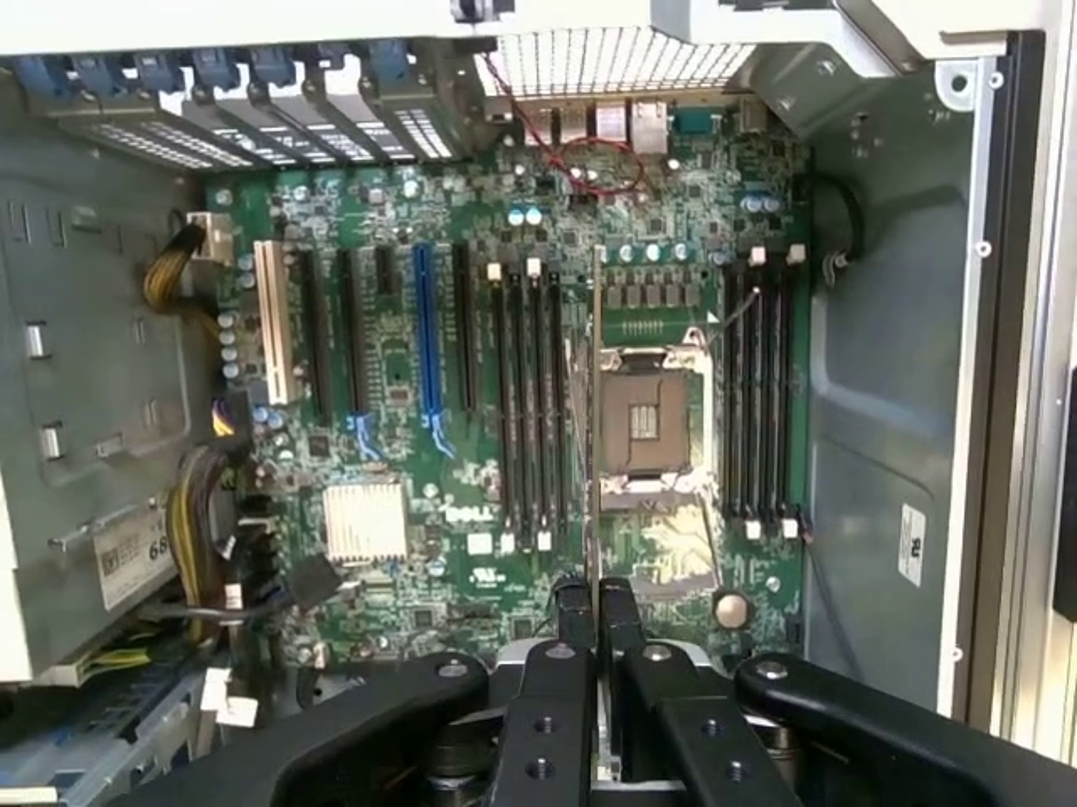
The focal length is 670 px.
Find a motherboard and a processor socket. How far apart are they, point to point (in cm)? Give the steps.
Motherboard: at (406, 557), depth: about 37.8 cm
Processor socket: at (648, 429), depth: about 36.6 cm
Gap across the image: about 15.5 cm
Depth gap = 37.8 - 36.6 = 1.2 cm
Total distance = sqrt(gap across the image^2 + depth gap^2) = sqrt(15.5^2 + 1.2^2) = 15.5 cm
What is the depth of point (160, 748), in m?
0.303
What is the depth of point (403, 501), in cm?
37.3
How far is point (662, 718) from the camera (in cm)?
8.8
